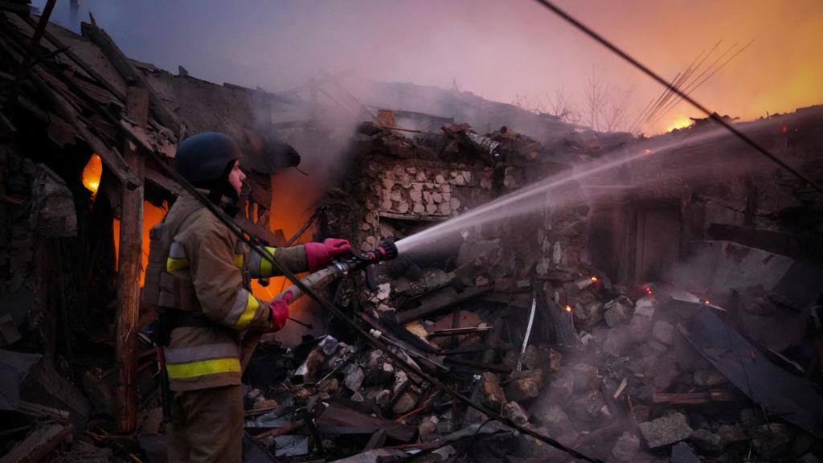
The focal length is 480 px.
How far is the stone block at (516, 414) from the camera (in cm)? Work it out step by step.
Opposite edges: (506, 403), (528, 423)
Real span ≈ 35.6 cm
Span in pixels = √((528 - 506)² + (423 - 403)²) = 30 px
Distance from the camera = focal length · real span / span in pixels = 480 · 35.6 / 30 = 569.6 cm
